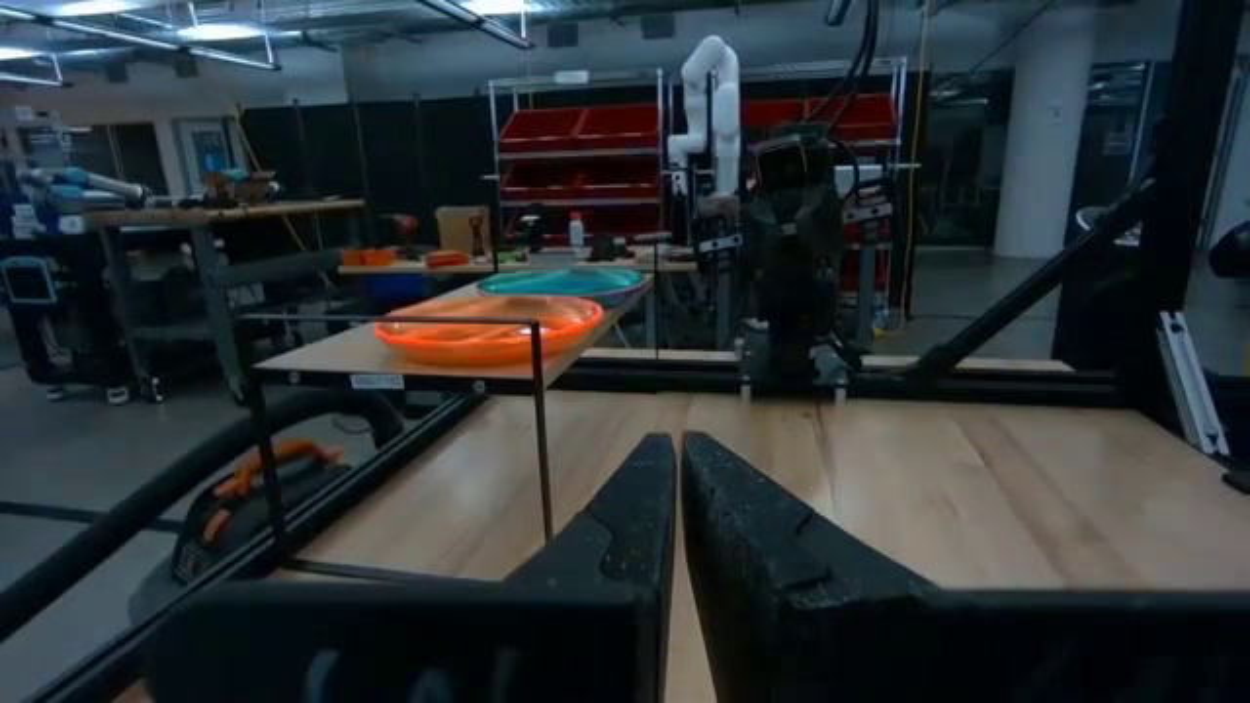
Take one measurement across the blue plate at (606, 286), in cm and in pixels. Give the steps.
Physical size ≈ 13.6 cm
Edge pixels: (481, 289), (633, 289)
Size in the image = 633 − 481 = 152 px
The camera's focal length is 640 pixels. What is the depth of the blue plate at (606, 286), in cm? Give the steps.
Depth = focal length × physical size / size in the image = 640 × 13.6 / 152 = 57.3 cm
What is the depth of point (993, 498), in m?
0.504
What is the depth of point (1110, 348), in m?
0.703
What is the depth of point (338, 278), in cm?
378.5
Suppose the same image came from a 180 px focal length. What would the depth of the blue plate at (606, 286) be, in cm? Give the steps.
Depth = focal length × physical size / size in the image = 180 × 13.6 / 152 = 16.1 cm
